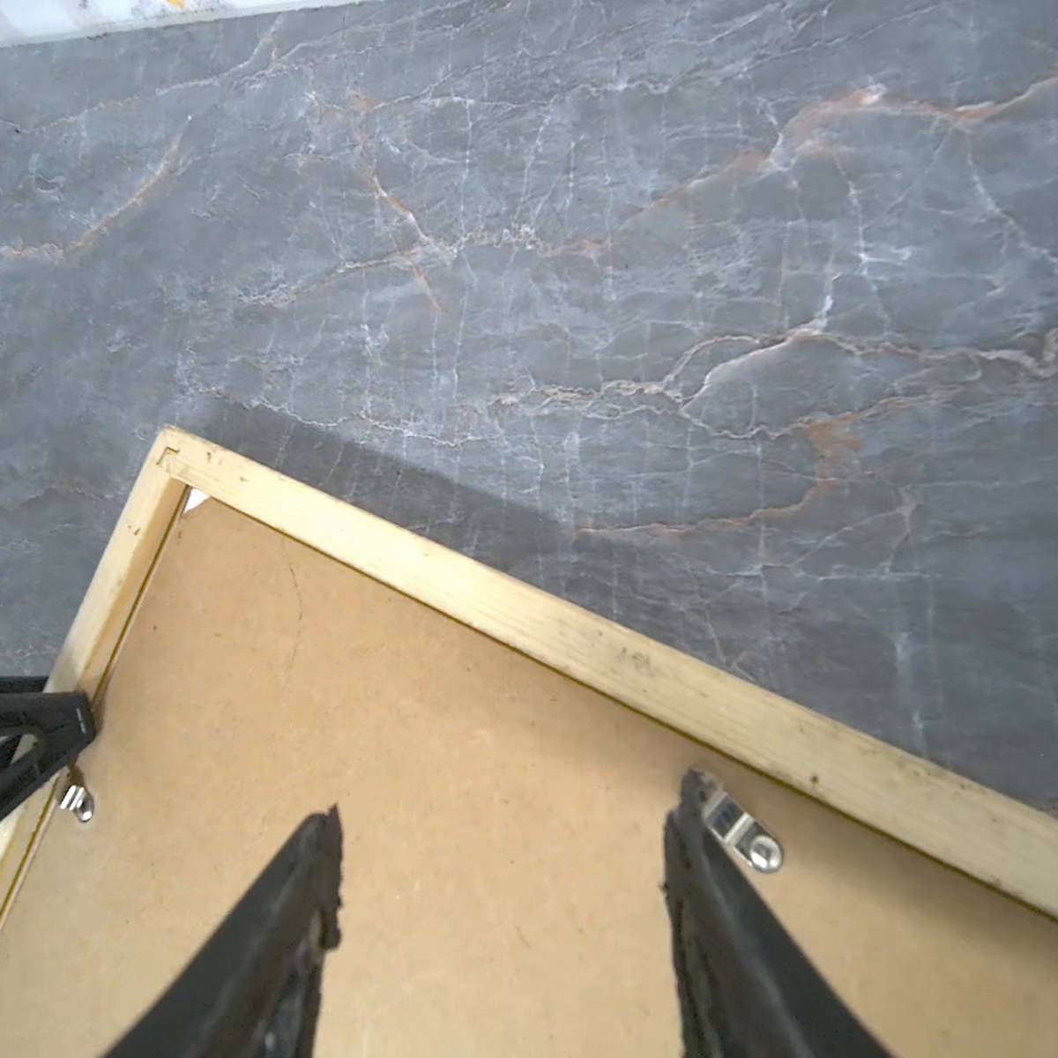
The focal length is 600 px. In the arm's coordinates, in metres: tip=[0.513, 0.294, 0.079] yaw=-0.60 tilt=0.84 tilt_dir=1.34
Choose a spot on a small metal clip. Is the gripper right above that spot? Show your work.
Small metal clip: at (740, 831)
Spot straight below the gripper: (571, 802)
Gap right in the picture ≈ 0.036 m
Gap up in the picture ≈ -0.003 m
Picture right, in the arm's axes = (cos(yaw), sin(yaw)) = (cos(-0.60), sin(-0.60)) = (0.825, -0.565)
Picture up, in the arm's axes = (-sin(yaw), cos(yaw)) = (0.565, 0.825)
Move = gap right × picture right + gap up × picture up = 0.036 × (0.825, -0.565) + (-0.003) × (0.565, 0.825) = (0.028, -0.023) m
New position = tip + move = (0.513, 0.294) + (0.028, -0.023) = (0.541, 0.271) m
Length of the move = √(0.028² + (-0.023)²) = 0.036 m
Lined up (within 0.02 m)? 0.036 ≥ 0.02, so no
